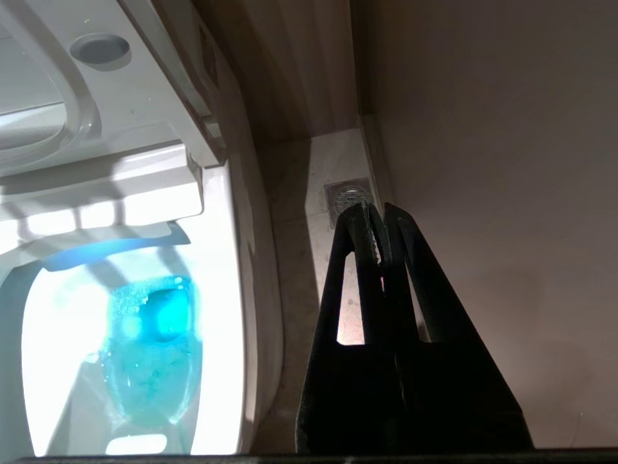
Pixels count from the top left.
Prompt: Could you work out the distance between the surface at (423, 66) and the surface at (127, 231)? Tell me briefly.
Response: About 38.6 centimeters, straight-line.

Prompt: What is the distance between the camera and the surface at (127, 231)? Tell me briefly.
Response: Depth: 50.6 centimeters.

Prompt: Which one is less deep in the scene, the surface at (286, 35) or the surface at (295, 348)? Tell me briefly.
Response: It's the surface at (286, 35).

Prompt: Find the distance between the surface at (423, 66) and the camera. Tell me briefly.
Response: The camera is 43.1 centimeters from the surface at (423, 66).

